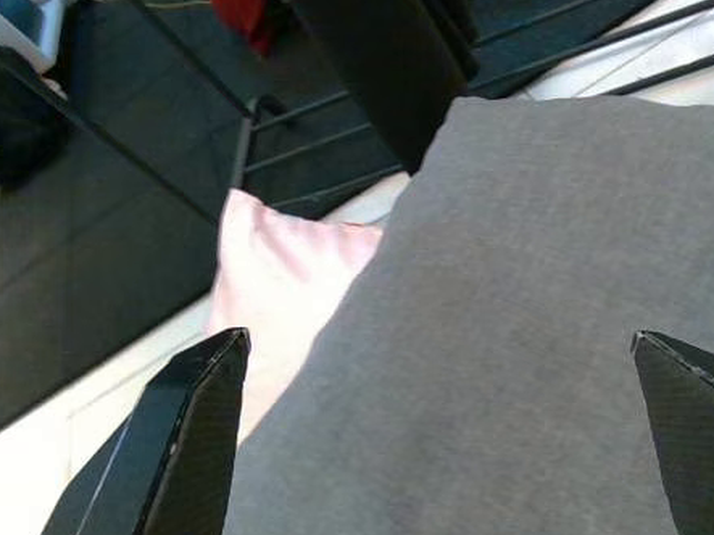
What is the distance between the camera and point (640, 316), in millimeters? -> 219 mm.
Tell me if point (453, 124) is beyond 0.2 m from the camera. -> Yes.
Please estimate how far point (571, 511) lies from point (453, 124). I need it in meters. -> 0.228 m.
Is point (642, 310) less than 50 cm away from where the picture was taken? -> Yes.
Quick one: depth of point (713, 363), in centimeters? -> 9.2 cm.
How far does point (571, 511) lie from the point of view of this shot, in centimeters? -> 19.4 cm.
